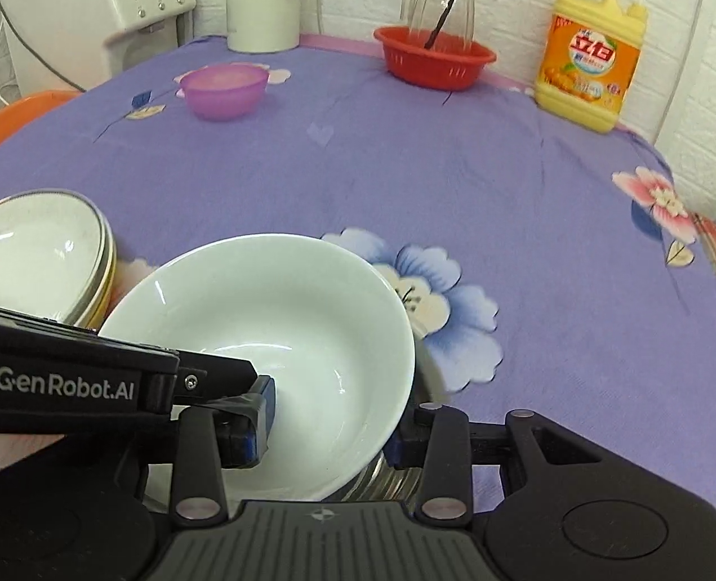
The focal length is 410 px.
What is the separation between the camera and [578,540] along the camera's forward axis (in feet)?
0.154

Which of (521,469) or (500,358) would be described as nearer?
(521,469)

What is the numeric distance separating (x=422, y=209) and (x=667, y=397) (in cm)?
24.0

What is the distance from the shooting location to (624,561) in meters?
0.041

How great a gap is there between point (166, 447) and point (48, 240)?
0.249m

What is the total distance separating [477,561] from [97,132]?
0.515 m

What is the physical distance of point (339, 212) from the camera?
12.53 inches

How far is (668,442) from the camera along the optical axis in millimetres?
201

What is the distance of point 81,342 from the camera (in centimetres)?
6.0

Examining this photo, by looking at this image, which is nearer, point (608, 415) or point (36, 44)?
point (608, 415)

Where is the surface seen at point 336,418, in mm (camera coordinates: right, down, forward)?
(-7, 42, 136)

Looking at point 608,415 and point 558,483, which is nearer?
point 558,483

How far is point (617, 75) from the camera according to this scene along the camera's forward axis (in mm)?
465

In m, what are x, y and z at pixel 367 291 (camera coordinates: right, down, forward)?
(0.003, 0.000, 0.135)

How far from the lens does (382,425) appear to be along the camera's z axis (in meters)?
0.106

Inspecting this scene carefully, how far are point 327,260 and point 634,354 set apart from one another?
9.44 inches

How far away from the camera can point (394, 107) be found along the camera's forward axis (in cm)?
47.7

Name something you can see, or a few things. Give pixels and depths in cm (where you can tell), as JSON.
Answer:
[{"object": "purple flowered tablecloth", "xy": [437, 187], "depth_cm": 35.8}, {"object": "yellow detergent bottle", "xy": [592, 54], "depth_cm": 46.4}, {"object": "red basket", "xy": [434, 54], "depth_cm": 48.0}, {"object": "purple plastic bowl", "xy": [222, 88]}, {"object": "steel bowls", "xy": [381, 480]}]
